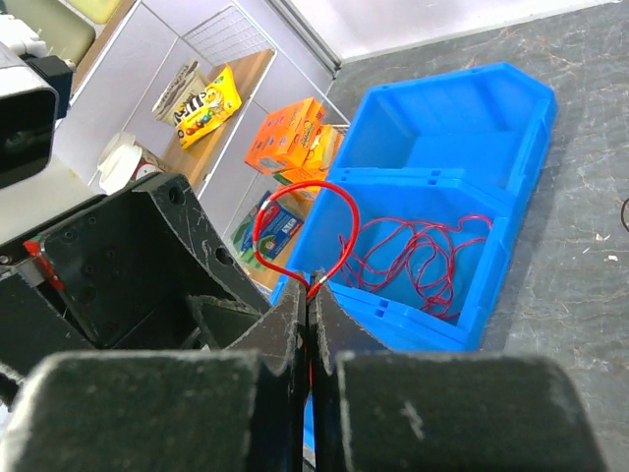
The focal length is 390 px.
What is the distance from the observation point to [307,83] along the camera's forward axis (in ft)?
2.971

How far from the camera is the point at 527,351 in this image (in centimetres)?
38.3

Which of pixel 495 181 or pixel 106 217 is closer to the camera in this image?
pixel 106 217

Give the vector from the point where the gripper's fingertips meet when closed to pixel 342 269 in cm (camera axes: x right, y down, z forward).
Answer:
(4.5, 3.0, 40.9)

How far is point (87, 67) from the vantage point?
1.282 ft

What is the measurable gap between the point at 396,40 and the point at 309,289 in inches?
31.18

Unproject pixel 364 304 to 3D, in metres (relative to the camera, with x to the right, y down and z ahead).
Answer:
(0.054, 0.071, 0.401)

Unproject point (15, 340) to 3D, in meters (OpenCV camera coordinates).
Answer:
(-0.085, 0.030, 0.109)

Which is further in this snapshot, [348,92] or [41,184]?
[348,92]

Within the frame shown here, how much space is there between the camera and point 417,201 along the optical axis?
18.22 inches

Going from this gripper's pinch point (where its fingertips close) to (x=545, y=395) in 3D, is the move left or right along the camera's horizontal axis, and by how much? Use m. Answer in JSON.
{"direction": "right", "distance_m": 0.022}

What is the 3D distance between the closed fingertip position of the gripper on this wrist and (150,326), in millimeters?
73

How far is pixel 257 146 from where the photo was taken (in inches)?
25.94

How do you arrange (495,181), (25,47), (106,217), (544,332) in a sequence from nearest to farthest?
1. (25,47)
2. (106,217)
3. (544,332)
4. (495,181)

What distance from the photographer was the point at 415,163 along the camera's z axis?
1.941 ft

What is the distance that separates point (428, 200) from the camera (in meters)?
0.448

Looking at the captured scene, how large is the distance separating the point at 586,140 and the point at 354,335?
0.482 meters

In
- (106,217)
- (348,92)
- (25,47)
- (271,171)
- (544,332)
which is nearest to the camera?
(25,47)

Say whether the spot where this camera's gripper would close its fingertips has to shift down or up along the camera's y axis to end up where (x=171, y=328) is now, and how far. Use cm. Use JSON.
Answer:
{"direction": "down", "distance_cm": 2.4}

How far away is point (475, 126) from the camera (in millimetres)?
525

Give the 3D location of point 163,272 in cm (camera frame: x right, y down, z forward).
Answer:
(-6.6, 1.6, 17.0)

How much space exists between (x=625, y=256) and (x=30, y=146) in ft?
1.518

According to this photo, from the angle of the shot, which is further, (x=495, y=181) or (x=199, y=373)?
(x=495, y=181)

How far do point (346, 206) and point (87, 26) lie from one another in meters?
0.391

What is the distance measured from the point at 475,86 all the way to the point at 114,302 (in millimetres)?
461

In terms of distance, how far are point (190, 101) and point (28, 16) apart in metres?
0.184

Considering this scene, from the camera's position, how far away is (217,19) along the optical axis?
0.538 m
